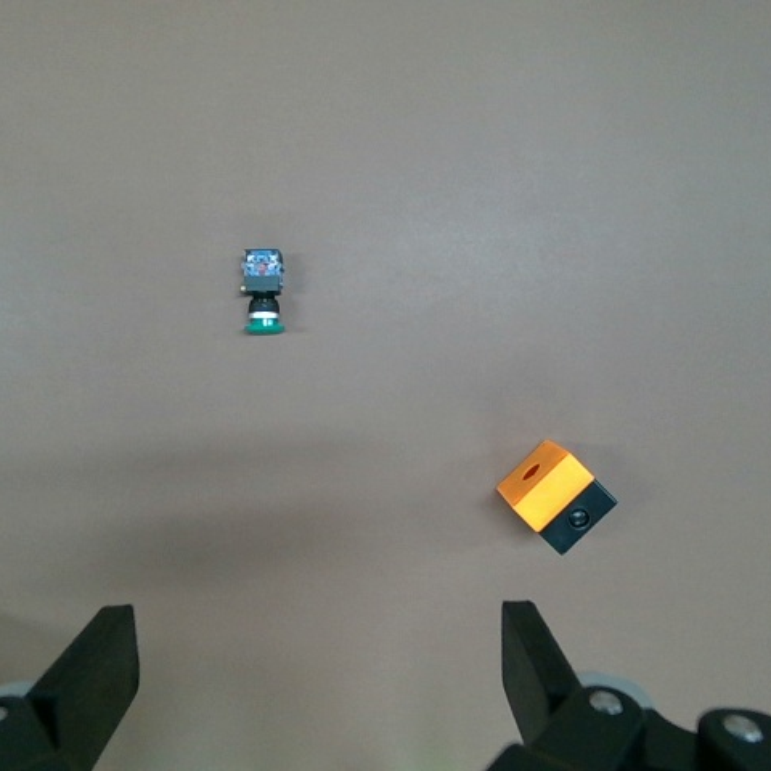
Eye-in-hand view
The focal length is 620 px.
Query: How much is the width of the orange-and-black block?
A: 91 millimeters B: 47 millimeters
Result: A
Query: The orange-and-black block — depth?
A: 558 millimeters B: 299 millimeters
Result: A
